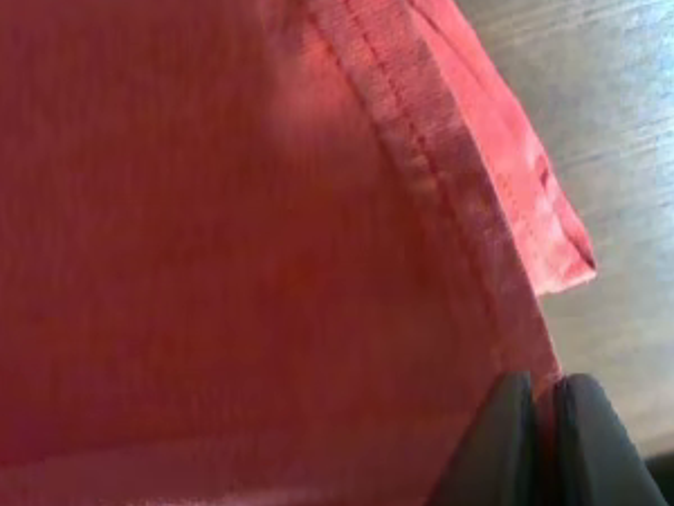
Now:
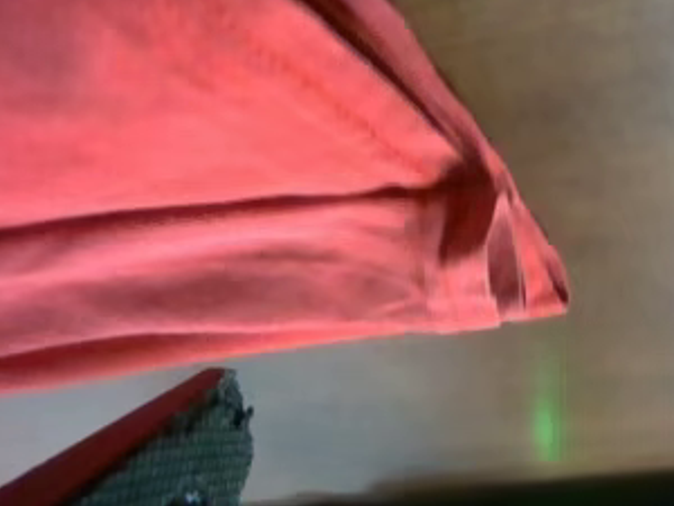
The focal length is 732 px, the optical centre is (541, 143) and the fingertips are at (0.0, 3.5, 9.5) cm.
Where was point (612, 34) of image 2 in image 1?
[627, 29]
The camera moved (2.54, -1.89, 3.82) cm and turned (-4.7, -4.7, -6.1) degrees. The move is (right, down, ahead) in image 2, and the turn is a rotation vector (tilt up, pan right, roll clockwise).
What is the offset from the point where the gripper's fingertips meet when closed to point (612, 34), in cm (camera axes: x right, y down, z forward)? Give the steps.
Same point in image 1: (627, 29)
Lens distortion: small
Without the rotation = (627, 29) rotated by (4.7, 4.7, 6.1) degrees = (706, -22)
Parallax in x = 706 - 612 = 94 px
Pixels from centre = 706 - 541 = 165 px
Depth = (focal length * move right - pixels from centre * move ahead) / parallax = (732 * 2.54 - 165 * 3.82) / 94 = (1859.28 - 630.3) / 94 = 1228.98 / 94 = 13.1 cm
Right of the camera = (x - centre x) * depth / focal length = (612 - 541) * 13.1 / 732 = 1.3 cm
Down from the camera = (y - centre y) * depth / focal length = (34 - 143) * 13.1 / 732 = -2.0 cm
Offset = (right, down, depth) - fingertips = (1.3, -2.0, 13.1) - (0.0, 3.5, 9.5) = (1.3, -5.5, 3.6) cm
If I closed now, would that point be between the fingertips? no
